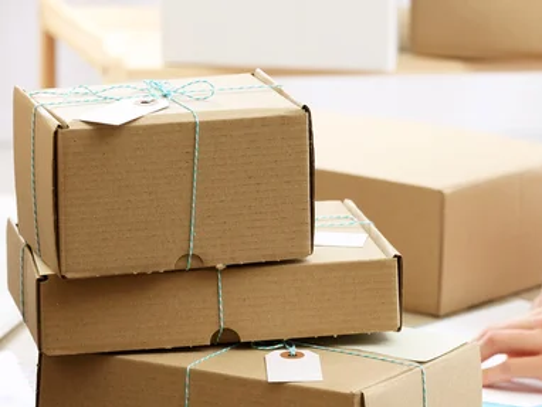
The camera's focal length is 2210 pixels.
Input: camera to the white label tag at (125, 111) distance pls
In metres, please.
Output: 1.70m.
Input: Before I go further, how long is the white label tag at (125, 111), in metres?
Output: 0.07m.
